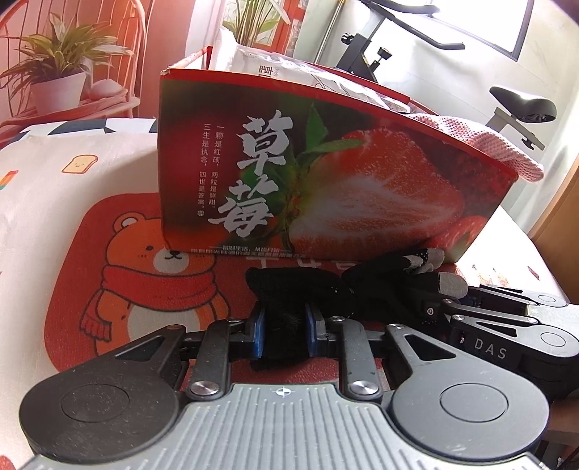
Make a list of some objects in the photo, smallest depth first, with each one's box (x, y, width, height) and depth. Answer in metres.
- red strawberry cardboard box: [158, 48, 359, 214]; 0.150 m
- pink cloth: [407, 114, 137, 68]; 0.176 m
- white plastic bag: [209, 27, 201, 86]; 0.244 m
- green potted plant: [223, 0, 67, 47]; 0.560 m

